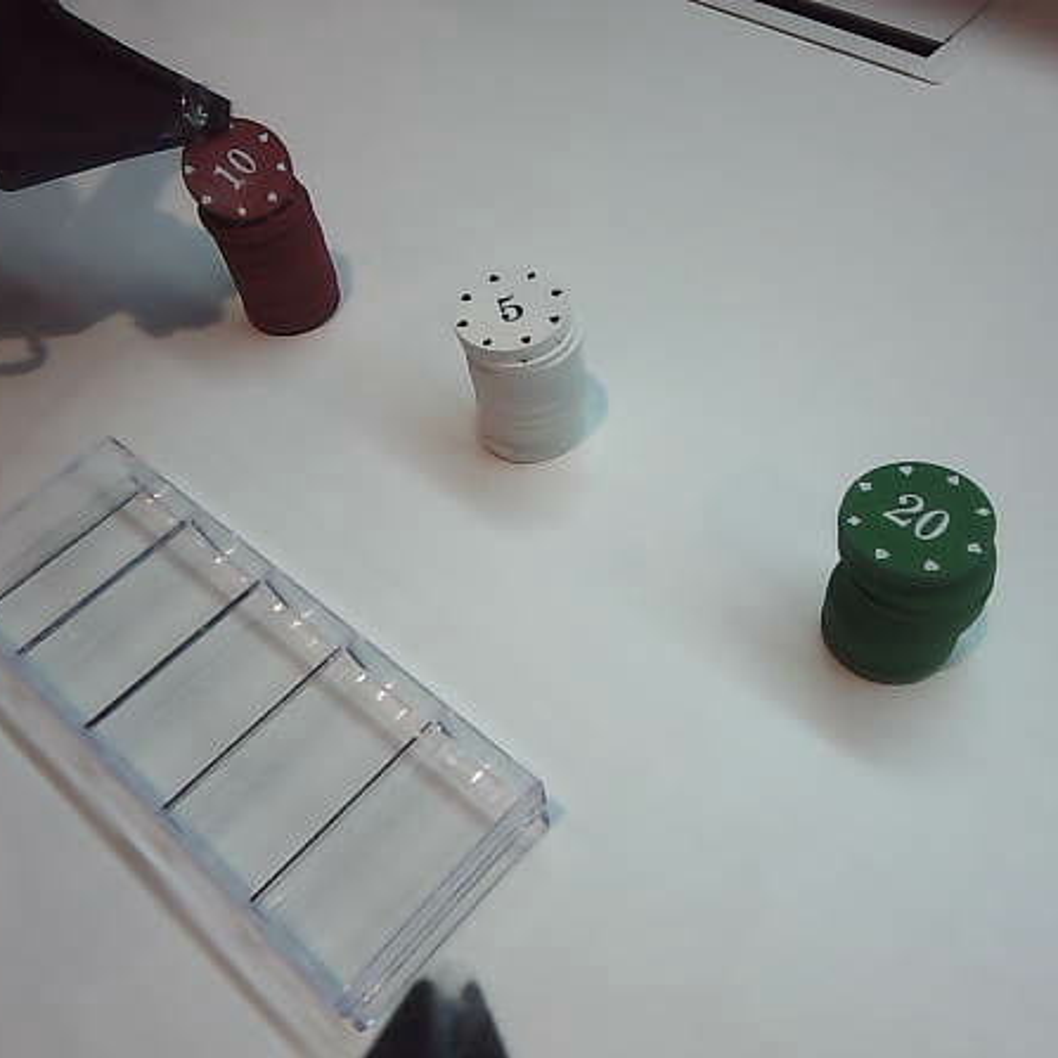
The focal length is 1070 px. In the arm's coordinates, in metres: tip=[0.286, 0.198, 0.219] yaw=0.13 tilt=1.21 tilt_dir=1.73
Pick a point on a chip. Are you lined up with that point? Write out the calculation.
Chip: at (240, 169)
Where the gripper would land, going straight down: below the picture
Error right in the picture ≈ -0.119 m
Error up in the picture ≈ 0.322 m
Picture right, in the arm's axes = (cos(yaw), sin(yaw)) = (cos(0.13), sin(0.13)) = (0.992, 0.130)
Picture up, in the arm's axes = (-sin(yaw), cos(yaw)) = (-0.130, 0.992)
Move = error right × picture right + error up × picture up = -0.119 × (0.992, 0.130) + 0.322 × (-0.130, 0.992) = (-0.160, 0.304) m
Goal = tip + move = (0.286, 0.198) + (-0.160, 0.304) = (0.126, 0.502) m
Length of the move = √((-0.160)² + 0.304²) = 0.344 m
Lined up (within 0.02 m)? 0.344 ≥ 0.02, so no
